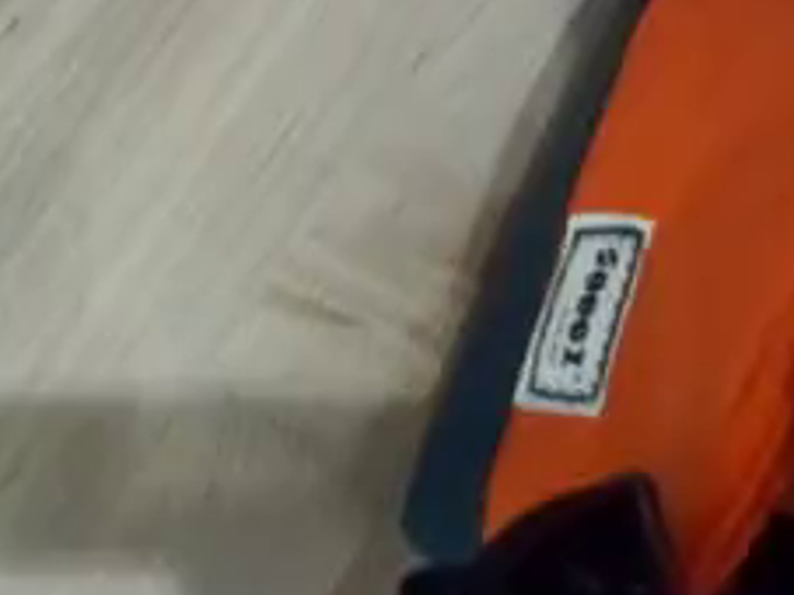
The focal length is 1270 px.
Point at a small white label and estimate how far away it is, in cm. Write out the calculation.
Position in the image: (585, 316)
Opposite edges: (556, 410), (608, 214)
Size in the image = √((608 − 556)² + (410 − 214)²) = 203 px
Actual size ≈ 3.4 cm
Depth = focal length × actual size / size in the image = 1270 × 3.4 / 203 = 21.3 cm
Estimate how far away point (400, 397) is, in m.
0.265
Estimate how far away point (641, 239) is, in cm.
20.5
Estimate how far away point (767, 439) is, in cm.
17.9
